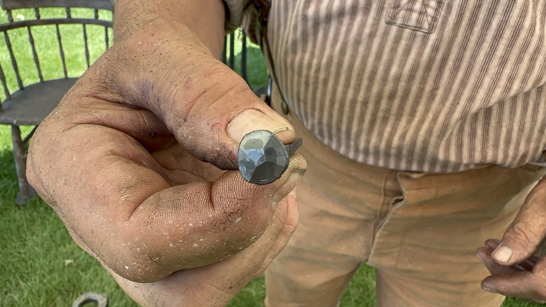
Query: Find the distance between the spot at pixel column 195, row 123 and the chair leg near column 20, row 165. Use a full sentence.
Result: The spot at pixel column 195, row 123 and the chair leg near column 20, row 165 sit about 161.3 cm from each other.
Query: Compare the chair leg near column 20, row 165 with the spot at pixel column 156, row 65: which one is closer to the camera? Use a full sentence.
Result: For the chair leg near column 20, row 165 versus the spot at pixel column 156, row 65, closer to the camera is the spot at pixel column 156, row 65.
Query: Between the spot at pixel column 394, row 238 and the spot at pixel column 120, row 95, what's the distance? Use a full sentence.
Result: In the real scene, the spot at pixel column 394, row 238 and the spot at pixel column 120, row 95 are separated by 51.8 cm, point to point.
Query: What is the depth separation between the spot at pixel column 120, row 95 and the spot at pixel column 394, row 238, the farther of the two? Use a full sentence.
Result: The depth of the spot at pixel column 394, row 238 exceeds that of the spot at pixel column 120, row 95 by 30.9 cm.
Query: Tell me how far into the scene the spot at pixel column 195, row 123 sits, measured from the camera. Use a full sentence.
Result: The spot at pixel column 195, row 123 appears at a camera distance of 54.4 cm.
